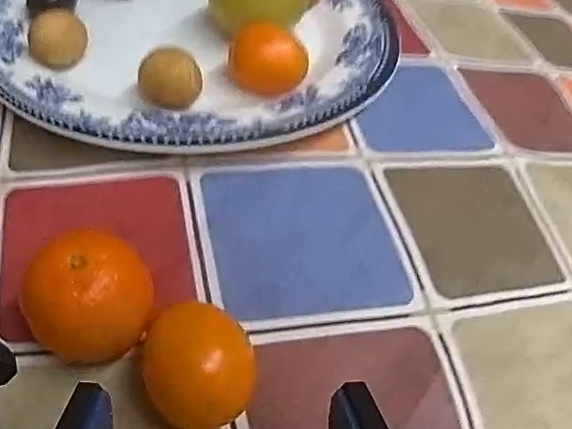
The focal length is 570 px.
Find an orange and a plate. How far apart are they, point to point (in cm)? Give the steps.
Orange: at (86, 298), depth ≈ 14.7 cm
Plate: at (92, 103), depth ≈ 22.7 cm
Offset in the image plane ≈ 7.5 cm
Depth offset = 22.7 - 14.7 = 8.0 cm
Total distance = √(offset in the image plane² + depth offset²) = √(7.5² + 8.0²) = 11.0 cm
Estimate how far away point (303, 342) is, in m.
0.178
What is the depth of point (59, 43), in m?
0.236
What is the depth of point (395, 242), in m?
0.204
